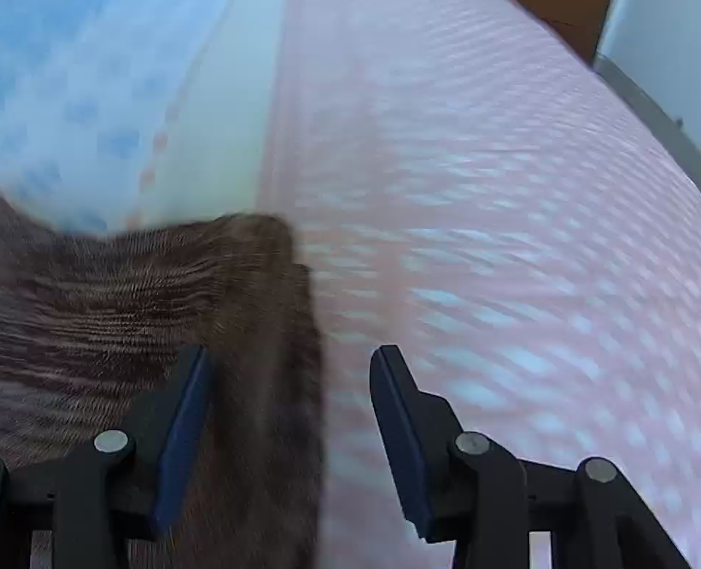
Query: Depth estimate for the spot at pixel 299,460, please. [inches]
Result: Approximately 5.6 in.
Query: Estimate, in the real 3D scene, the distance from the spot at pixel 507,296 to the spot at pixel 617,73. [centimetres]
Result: 254.0 cm or so.
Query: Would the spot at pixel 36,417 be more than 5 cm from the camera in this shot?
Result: Yes.
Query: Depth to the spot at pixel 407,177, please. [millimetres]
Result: Somewhere near 260 mm.
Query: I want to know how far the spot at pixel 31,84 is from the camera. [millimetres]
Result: It's roughly 295 mm from the lens.
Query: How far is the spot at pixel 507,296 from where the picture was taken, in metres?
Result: Approximately 0.209 m.
